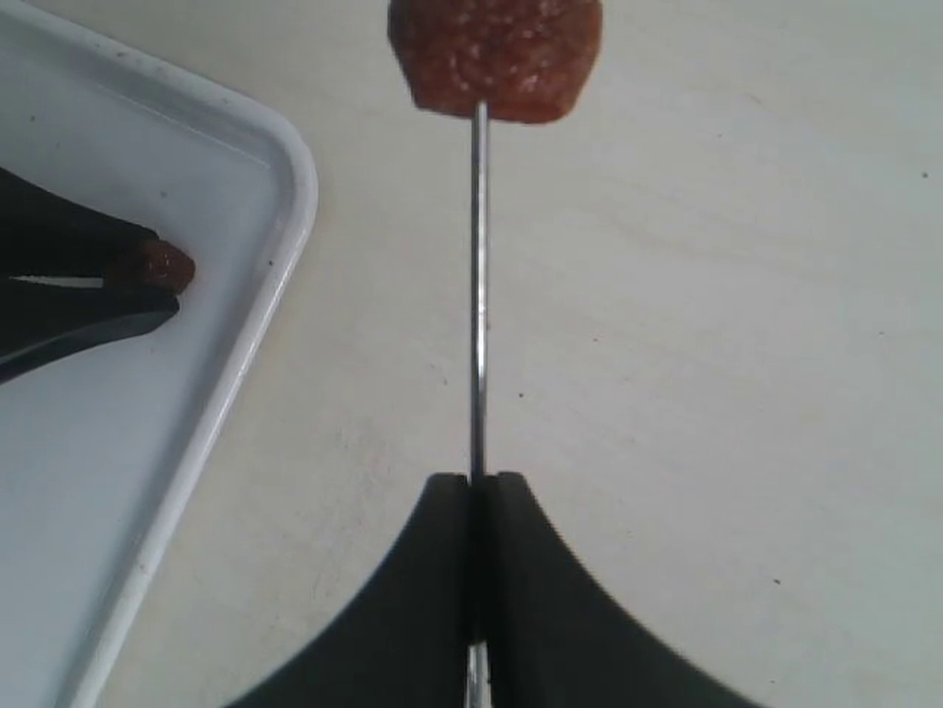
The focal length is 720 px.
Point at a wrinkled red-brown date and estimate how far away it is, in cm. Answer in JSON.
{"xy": [519, 55], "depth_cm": 9.8}
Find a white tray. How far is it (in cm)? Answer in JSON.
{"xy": [109, 431], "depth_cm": 23.7}
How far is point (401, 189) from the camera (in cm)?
21.4
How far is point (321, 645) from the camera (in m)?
0.07
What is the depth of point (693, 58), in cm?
19.1
